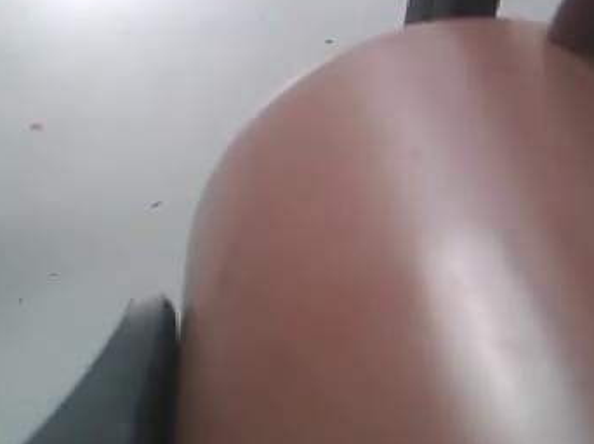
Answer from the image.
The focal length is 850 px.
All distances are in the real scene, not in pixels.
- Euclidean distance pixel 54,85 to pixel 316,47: 0.144m
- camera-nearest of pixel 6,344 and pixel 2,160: pixel 6,344
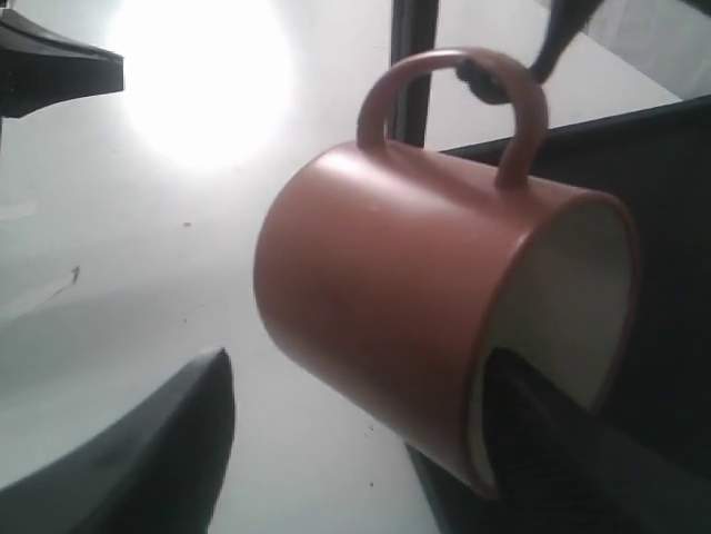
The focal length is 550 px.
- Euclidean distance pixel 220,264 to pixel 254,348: 0.086m
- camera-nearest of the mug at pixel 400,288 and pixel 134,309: the mug at pixel 400,288
